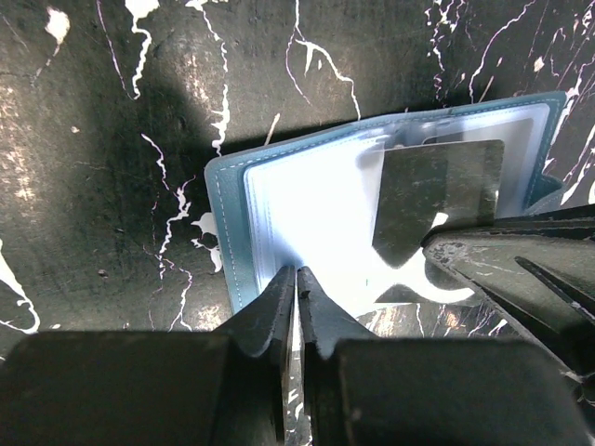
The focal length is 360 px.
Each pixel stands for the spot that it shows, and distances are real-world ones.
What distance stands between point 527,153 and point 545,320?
7.3 cm

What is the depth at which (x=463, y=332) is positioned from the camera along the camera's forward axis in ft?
0.833

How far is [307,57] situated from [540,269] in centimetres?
12.0

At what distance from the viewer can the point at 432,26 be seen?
13.4 cm

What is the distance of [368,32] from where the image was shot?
0.410ft

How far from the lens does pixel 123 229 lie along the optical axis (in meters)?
0.121

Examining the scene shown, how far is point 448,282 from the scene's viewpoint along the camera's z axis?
17.3cm

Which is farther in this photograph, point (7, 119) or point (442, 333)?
point (442, 333)

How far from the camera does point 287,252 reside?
0.478 ft

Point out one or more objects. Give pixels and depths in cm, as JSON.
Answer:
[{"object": "black white-veined tabletop", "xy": [112, 186], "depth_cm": 11.3}]

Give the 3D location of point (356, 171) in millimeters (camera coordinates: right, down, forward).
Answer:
(23, -22, 142)

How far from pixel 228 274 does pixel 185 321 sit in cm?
2.8

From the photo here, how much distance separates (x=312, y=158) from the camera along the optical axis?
0.431ft

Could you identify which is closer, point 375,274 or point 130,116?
point 130,116

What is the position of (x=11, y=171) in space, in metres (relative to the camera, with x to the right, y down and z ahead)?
(-0.080, -0.015, 0.100)

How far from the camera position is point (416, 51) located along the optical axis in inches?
5.36

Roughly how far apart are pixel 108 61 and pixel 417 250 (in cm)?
13.6

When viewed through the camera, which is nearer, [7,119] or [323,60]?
[7,119]
